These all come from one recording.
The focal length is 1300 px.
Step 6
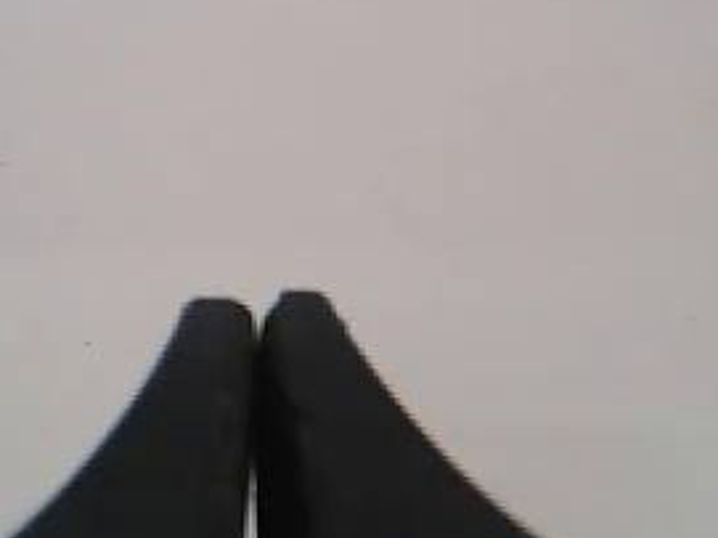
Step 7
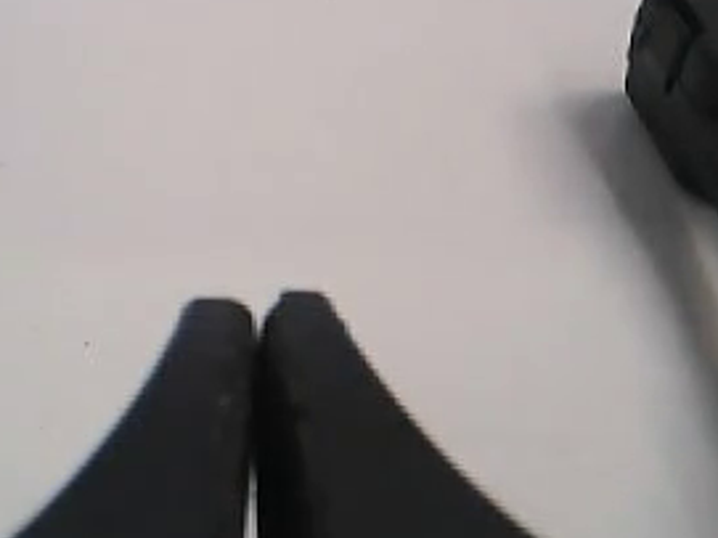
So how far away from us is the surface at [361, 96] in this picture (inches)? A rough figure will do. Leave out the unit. 20
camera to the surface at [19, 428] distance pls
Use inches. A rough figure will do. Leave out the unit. 14
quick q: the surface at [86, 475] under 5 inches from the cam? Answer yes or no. yes
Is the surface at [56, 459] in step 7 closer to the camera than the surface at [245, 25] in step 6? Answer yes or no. yes
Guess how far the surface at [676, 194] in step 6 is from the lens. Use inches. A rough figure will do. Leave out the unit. 19
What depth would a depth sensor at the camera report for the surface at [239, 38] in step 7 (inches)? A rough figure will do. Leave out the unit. 21
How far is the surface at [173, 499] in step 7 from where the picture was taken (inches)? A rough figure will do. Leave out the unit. 3
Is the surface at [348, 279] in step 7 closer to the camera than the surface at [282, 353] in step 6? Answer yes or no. no
